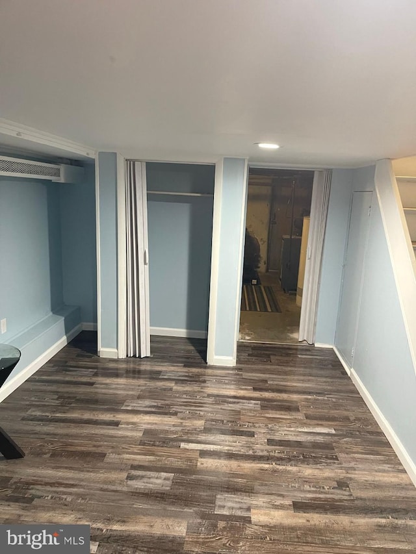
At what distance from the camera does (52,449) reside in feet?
9.15

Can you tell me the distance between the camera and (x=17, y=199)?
3.83 m

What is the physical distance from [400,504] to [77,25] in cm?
283

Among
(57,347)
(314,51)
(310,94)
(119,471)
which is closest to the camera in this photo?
(314,51)

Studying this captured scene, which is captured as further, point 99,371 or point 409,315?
point 99,371

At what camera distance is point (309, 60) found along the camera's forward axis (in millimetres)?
1016

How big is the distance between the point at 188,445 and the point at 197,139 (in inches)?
83.7

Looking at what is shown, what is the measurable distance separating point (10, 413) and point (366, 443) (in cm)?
274

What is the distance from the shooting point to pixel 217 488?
2490 millimetres

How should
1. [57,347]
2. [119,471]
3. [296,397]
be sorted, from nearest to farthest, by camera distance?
[119,471] → [296,397] → [57,347]

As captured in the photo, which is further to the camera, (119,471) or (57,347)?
(57,347)

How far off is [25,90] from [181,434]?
247 cm

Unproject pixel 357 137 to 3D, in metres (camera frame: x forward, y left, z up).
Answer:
(2.23, -0.83, 0.77)

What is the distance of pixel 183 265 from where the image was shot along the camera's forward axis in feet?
15.8

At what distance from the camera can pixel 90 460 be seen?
8.82ft

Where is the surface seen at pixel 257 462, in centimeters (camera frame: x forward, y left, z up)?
(275, -33, -126)

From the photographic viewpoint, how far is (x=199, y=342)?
15.9 ft

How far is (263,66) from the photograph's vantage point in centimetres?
107

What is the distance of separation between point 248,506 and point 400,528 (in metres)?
0.84

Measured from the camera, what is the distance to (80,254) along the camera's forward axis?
16.0ft

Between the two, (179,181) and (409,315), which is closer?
(409,315)

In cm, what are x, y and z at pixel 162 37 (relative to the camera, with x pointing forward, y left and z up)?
(92, 10, 55)

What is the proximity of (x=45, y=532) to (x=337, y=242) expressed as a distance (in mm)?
3824
